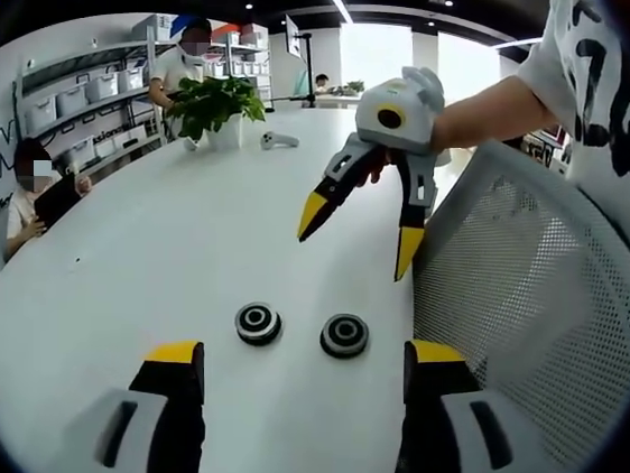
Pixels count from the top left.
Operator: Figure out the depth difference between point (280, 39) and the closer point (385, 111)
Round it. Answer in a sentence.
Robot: It's 371 centimetres farther away.
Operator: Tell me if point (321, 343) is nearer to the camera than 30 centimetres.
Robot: yes
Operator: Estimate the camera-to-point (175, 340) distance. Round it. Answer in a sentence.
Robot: I'd say 20 centimetres.
